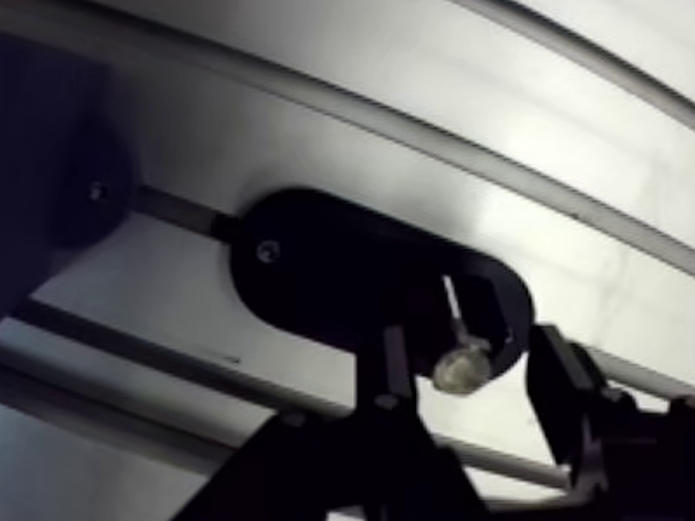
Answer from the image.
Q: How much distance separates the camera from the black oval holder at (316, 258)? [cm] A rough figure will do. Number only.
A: 21
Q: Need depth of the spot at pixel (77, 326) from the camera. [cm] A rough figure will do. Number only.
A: 22
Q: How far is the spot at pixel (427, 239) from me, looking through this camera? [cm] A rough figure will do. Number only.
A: 21
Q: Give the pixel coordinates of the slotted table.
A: (662, 178)
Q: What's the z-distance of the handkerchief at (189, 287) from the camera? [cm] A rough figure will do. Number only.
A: handkerchief not found
